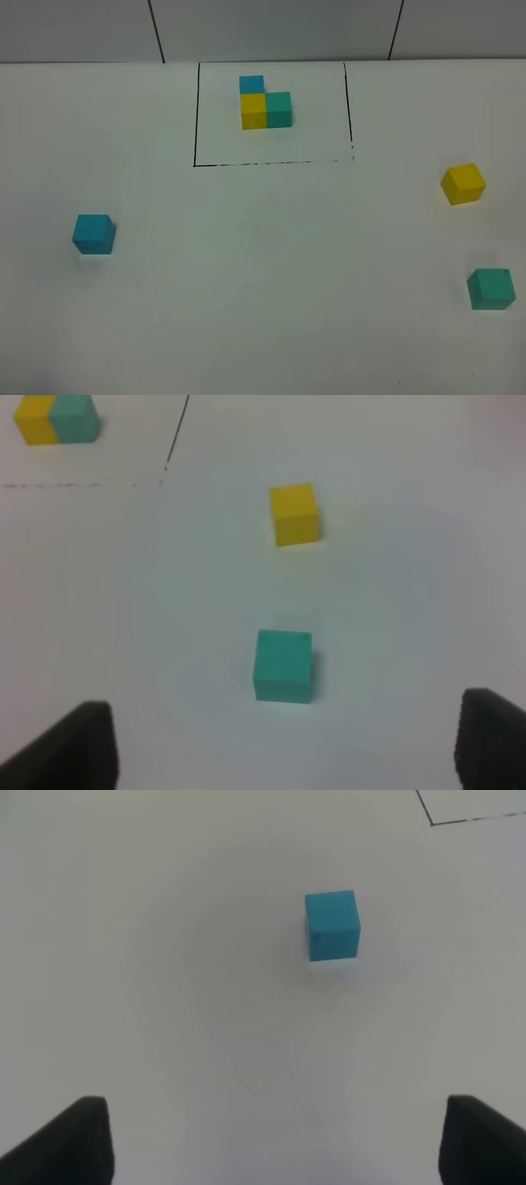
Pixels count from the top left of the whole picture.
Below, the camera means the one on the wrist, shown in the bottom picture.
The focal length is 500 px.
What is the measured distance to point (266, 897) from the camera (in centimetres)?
46.0

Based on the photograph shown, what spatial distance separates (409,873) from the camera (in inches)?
18.13

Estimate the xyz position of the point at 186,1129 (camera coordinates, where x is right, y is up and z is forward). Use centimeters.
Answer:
(-5.3, -10.1, 35.1)

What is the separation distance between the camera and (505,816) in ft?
1.60

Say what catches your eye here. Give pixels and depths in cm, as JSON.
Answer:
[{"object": "blue cube", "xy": [333, 925], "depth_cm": 38.8}]

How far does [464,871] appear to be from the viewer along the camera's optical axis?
1.495 ft

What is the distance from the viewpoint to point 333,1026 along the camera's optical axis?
38.4 centimetres

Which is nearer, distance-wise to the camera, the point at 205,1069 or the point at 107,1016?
the point at 205,1069

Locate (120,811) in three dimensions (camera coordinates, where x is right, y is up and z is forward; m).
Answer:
(-0.151, 0.185, 0.539)

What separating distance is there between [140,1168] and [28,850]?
1.161ft

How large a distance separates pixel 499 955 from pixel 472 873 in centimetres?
9.1

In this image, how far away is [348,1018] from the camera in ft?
1.27

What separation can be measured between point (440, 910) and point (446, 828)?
10.3 cm

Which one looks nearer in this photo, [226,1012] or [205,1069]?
[205,1069]

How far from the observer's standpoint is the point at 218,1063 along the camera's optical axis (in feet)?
1.24

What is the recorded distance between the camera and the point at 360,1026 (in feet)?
1.26

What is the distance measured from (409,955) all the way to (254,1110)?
179 mm

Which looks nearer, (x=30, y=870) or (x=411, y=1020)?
(x=411, y=1020)
